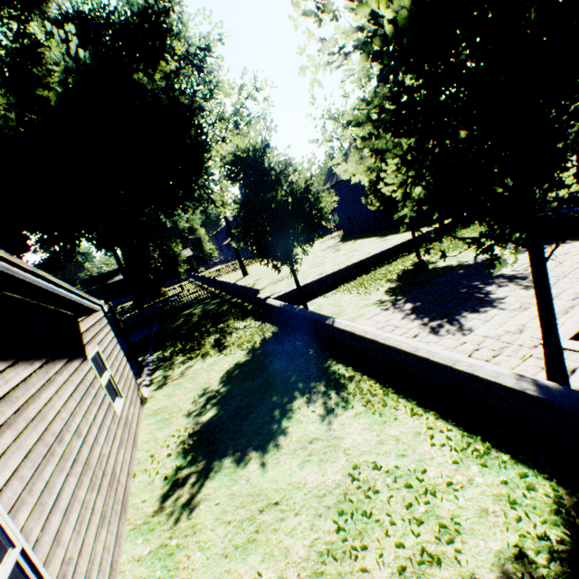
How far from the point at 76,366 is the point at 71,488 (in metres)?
2.38

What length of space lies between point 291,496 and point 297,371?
3733 mm

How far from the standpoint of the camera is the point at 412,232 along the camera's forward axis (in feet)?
48.9

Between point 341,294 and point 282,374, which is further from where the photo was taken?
point 341,294

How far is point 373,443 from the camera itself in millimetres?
4844

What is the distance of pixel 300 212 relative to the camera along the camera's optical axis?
1099 centimetres

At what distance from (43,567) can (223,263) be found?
233ft

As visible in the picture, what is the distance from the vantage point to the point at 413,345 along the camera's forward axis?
18.8 ft

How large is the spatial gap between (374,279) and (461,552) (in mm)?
11721

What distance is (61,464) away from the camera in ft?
12.8

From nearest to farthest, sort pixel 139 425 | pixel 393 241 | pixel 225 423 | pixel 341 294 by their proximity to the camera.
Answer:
pixel 225 423 → pixel 139 425 → pixel 341 294 → pixel 393 241

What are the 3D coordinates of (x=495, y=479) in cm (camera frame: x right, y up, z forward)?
(262, -242, 368)

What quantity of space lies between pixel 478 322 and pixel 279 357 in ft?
18.5

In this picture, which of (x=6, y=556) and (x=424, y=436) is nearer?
(x=6, y=556)

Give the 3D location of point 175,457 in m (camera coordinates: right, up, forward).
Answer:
(-2.43, -3.59, 6.20)

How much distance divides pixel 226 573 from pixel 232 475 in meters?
1.56

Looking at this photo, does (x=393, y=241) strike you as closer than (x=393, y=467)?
No

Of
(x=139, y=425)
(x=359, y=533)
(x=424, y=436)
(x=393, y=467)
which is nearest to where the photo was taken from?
(x=359, y=533)

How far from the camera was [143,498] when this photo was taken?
5355 mm

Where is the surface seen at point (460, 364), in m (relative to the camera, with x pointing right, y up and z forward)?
(2.81, -1.23, 4.78)

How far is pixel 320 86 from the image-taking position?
199 inches

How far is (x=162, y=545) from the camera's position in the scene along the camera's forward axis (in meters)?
4.32

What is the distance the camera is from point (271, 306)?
13.3 metres
